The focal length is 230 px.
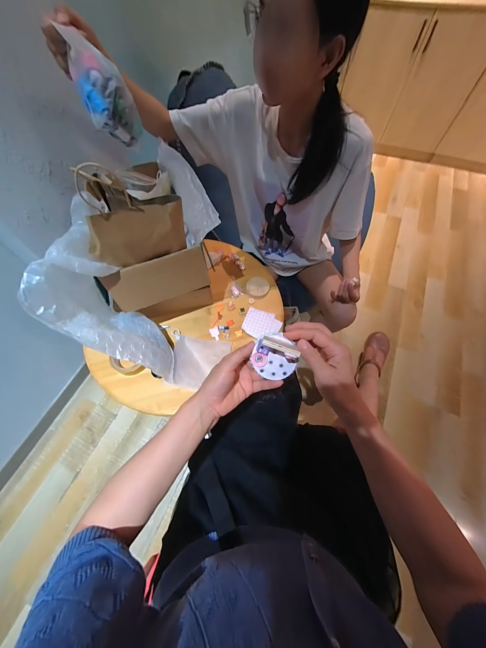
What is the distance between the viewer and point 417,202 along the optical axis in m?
1.52

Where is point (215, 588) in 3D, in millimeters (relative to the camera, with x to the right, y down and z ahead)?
(-27, 265, 234)

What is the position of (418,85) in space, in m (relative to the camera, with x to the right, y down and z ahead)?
(1.036, -1.408, 1.381)

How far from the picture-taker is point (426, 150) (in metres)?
1.61

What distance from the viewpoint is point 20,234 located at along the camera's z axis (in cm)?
57.5

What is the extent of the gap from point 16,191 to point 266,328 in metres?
0.67

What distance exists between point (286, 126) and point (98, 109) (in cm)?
42.2

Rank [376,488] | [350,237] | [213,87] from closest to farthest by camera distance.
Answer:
[376,488], [350,237], [213,87]

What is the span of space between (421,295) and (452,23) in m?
1.37

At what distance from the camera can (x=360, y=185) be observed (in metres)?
0.62

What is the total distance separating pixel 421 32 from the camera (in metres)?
1.24

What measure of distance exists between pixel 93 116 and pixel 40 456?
1.24 metres

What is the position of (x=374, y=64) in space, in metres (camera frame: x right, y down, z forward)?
(0.783, -1.550, 1.396)

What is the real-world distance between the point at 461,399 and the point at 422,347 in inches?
9.72

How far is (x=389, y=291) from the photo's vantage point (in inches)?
50.24

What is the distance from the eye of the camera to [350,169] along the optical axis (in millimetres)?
588

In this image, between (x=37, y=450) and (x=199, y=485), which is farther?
(x=37, y=450)

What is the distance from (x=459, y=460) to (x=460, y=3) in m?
2.10

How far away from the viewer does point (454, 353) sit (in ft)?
3.46

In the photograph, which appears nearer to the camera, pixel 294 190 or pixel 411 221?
pixel 294 190

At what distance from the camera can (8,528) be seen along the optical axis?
34.94 inches

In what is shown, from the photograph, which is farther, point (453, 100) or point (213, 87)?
point (453, 100)

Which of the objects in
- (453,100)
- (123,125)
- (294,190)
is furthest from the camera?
(453,100)
